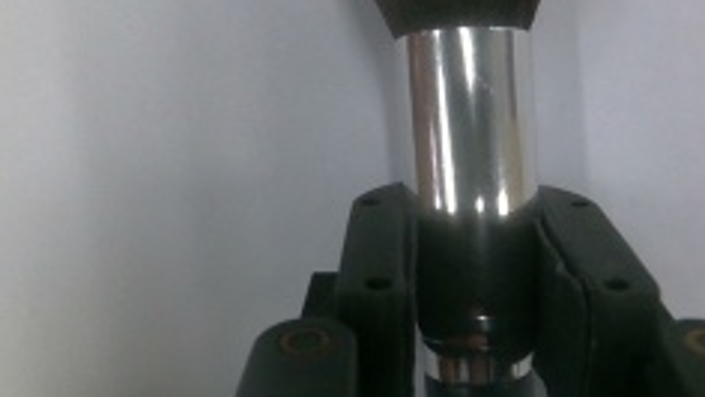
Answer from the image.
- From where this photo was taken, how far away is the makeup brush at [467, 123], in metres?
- 0.081 metres
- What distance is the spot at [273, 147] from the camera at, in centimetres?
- 11.4 centimetres
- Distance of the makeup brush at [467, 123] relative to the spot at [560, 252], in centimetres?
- 2.0 centimetres
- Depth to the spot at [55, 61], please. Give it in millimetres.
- 120 millimetres
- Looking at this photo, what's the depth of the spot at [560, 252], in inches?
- 2.9 inches
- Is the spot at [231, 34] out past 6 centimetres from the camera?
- Yes
